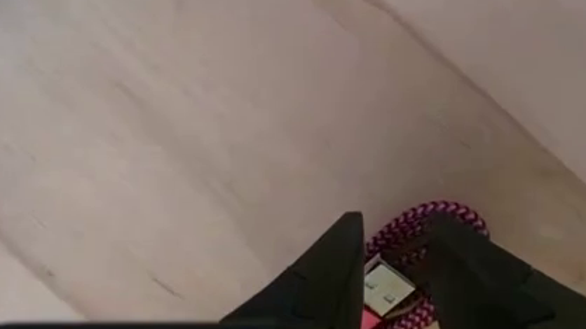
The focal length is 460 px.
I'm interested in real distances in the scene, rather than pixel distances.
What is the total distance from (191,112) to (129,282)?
59 mm

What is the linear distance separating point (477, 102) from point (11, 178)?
14.0cm

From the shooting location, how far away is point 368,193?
0.119m

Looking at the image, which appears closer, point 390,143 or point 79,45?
point 390,143

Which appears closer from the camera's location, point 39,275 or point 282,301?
point 282,301

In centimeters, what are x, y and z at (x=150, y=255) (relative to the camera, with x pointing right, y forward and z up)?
(-4.2, 14.4, -2.7)

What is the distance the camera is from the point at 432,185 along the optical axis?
0.370 ft

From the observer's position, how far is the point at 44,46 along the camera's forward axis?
0.137 m

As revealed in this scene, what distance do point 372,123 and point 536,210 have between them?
0.047 m

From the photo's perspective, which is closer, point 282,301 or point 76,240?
point 282,301

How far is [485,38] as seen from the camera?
0.330ft

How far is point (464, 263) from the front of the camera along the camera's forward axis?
0.246 ft

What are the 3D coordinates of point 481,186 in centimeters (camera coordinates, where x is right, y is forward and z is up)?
(4.7, 10.9, -0.6)

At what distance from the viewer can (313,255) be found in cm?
8.2

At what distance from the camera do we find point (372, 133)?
0.375ft

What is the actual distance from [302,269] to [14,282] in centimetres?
12.8

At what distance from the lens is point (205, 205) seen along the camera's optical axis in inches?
5.27

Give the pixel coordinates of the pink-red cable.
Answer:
[436, 207]
